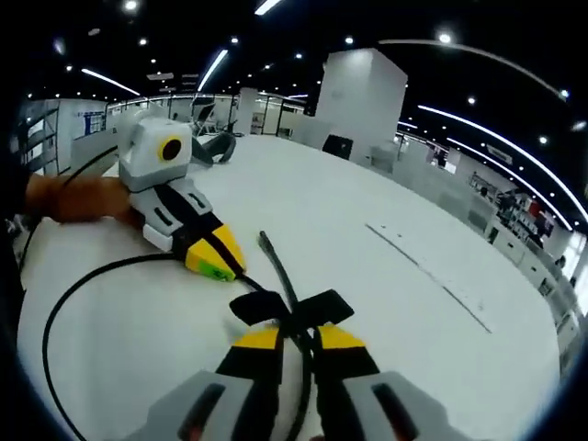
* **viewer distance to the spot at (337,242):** 26 cm.
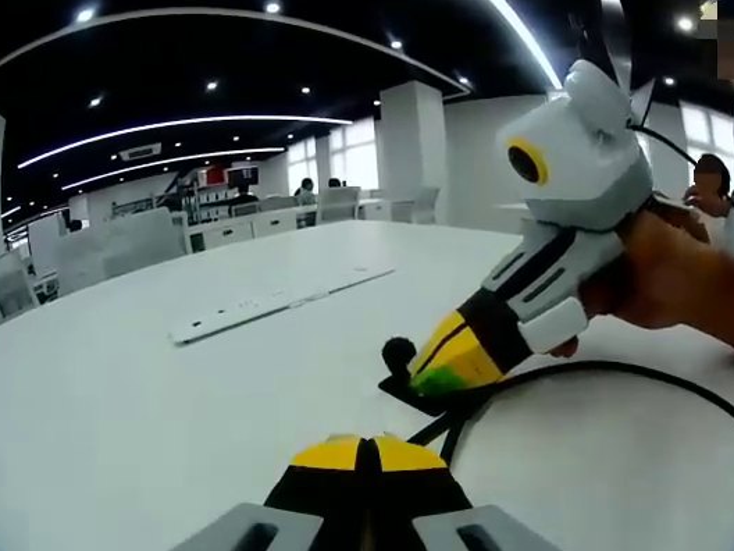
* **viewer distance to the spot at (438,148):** 420 cm.
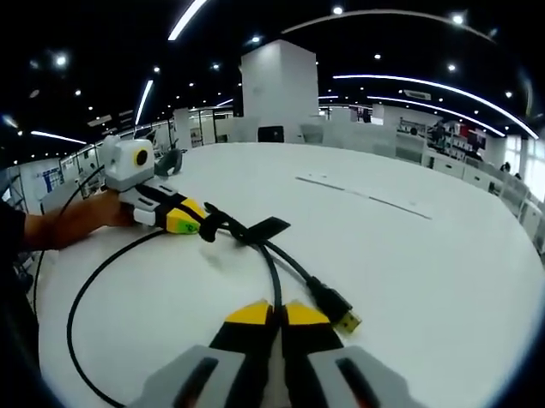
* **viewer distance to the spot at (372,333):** 9 cm.
